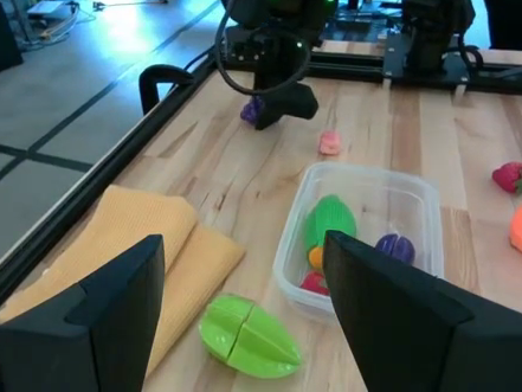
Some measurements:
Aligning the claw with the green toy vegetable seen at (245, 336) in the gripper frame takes two centimetres right and fourteen centimetres down.
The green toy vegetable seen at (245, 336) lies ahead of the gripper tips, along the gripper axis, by thirteen centimetres.
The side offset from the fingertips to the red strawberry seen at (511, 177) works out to thirty-two centimetres right.
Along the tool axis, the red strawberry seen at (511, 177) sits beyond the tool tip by twenty-nine centimetres.
